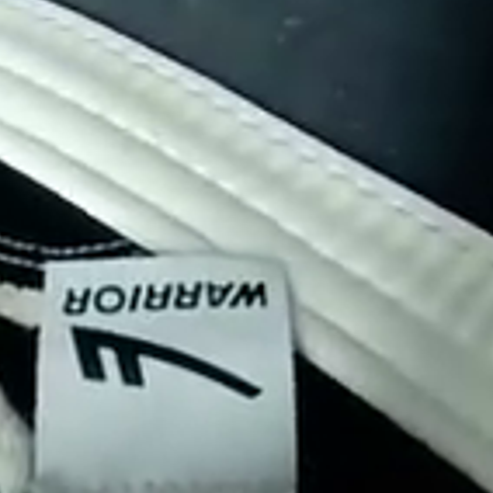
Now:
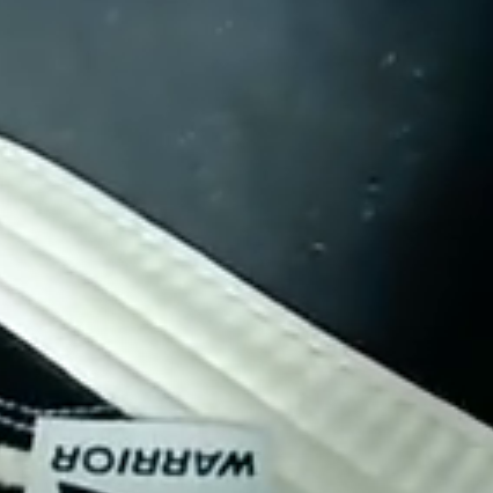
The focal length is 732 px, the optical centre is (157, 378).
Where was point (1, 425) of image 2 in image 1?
[23, 268]
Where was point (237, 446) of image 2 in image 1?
[249, 276]
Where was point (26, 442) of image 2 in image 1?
[42, 285]
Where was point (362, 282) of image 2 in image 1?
[375, 97]
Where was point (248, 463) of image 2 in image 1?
[260, 293]
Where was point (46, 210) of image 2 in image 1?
[51, 56]
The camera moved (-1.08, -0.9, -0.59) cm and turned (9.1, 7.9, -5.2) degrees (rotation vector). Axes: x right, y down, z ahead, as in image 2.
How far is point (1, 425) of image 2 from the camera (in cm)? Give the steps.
Same point in image 1: (23, 268)
Lens distortion: small
Corrected for the turn = (23, 268) rotated by (-9.1, -7.9, 5.2) degrees = (-77, 367)
Shift in x = -77 - 1 = -78 px
Pixels from centre = -77 - 157 = -234 px
Depth = (focal length * move right - pixels from centre * move ahead) / shift = (732 * (-1.08) - (-234) * (-0.59)) / (-78) = (-790.56 - 138.06) / (-78) = -928.62 / (-78) = 11.9 cm
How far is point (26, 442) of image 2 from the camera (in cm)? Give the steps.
Same point in image 1: (42, 285)
Lens distortion: small
Corrected for the turn = (42, 285) rotated by (-9.1, -7.9, 5.2) degrees = (-59, 386)
Shift in x = -59 - 26 = -85 px
Pixels from centre = -59 - 157 = -216 px
Depth = (focal length * move right - pixels from centre * move ahead) / shift = (732 * (-1.08) - (-216) * (-0.59)) / (-85) = (-790.56 - 127.44) / (-85) = -918 / (-85) = 10.8 cm
